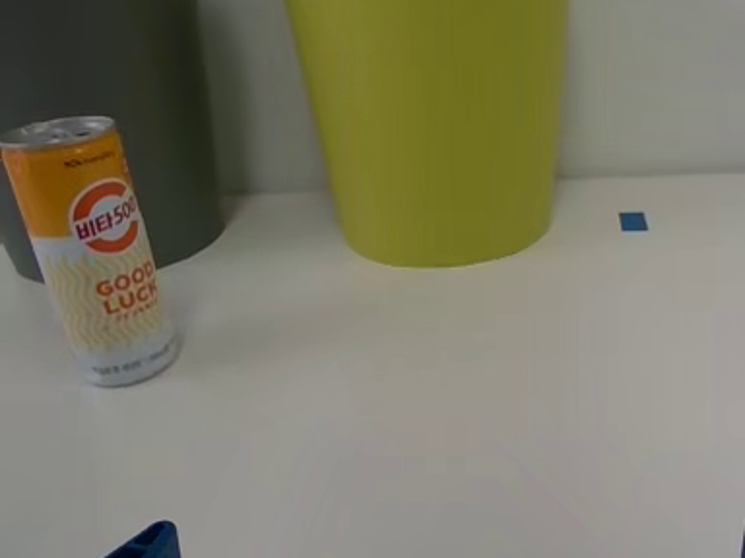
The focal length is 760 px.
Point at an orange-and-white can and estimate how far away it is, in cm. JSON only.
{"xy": [76, 194], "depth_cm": 35.8}
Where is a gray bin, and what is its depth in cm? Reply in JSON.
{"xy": [76, 14], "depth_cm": 45.5}
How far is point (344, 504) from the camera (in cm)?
31.8
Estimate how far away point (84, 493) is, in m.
0.334
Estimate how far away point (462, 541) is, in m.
0.296
